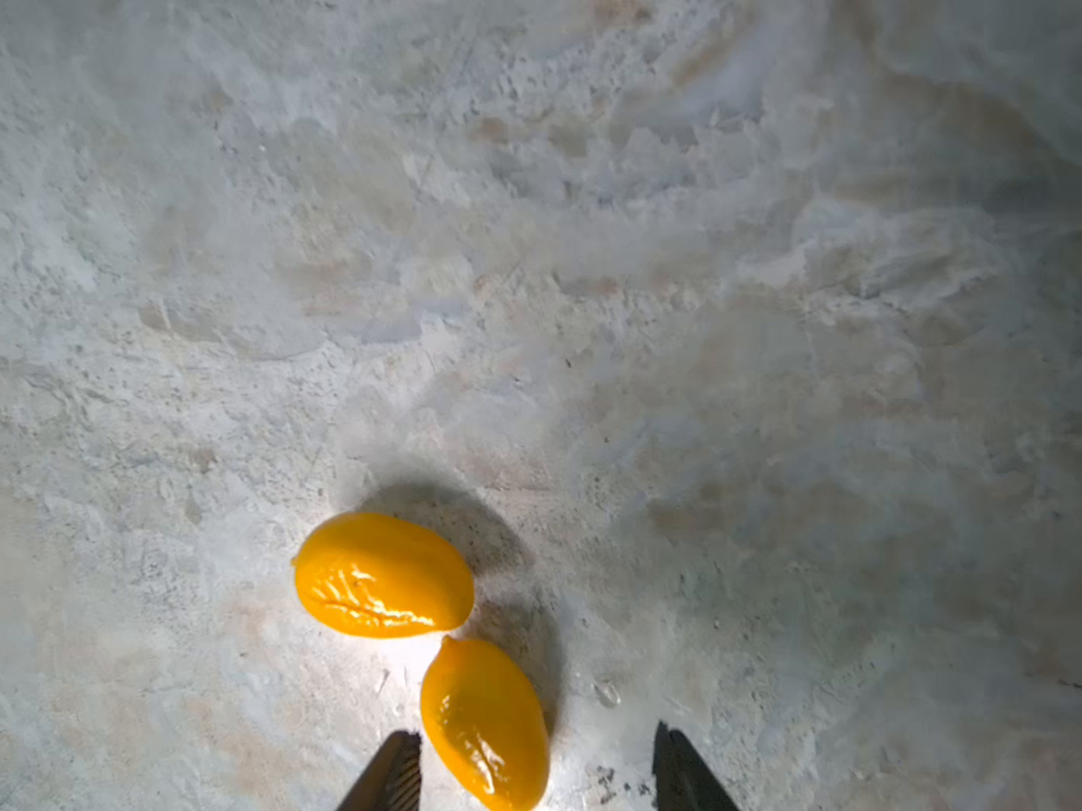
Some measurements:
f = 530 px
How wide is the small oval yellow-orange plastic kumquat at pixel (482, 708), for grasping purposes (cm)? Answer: Roughly 2.3cm.
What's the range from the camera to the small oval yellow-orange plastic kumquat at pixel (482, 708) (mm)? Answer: Roughly 110mm.
